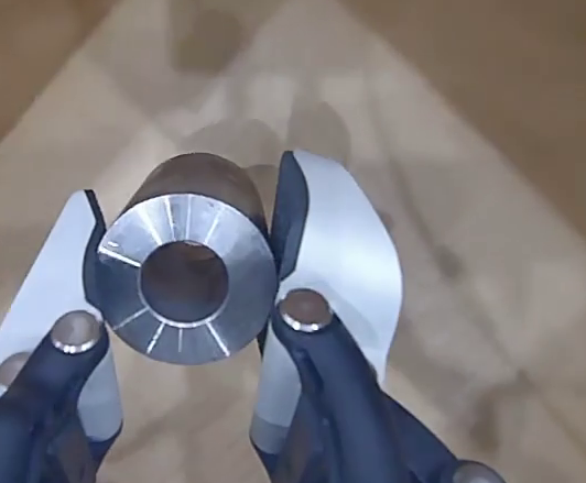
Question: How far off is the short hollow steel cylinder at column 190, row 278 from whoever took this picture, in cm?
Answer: 10.3 cm

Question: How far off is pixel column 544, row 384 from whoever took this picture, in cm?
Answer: 20.7 cm

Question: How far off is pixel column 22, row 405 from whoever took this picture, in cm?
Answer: 7.1 cm

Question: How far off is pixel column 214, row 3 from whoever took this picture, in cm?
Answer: 18.3 cm

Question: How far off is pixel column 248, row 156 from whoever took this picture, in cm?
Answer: 19.5 cm

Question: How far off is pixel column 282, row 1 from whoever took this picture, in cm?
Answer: 18.1 cm

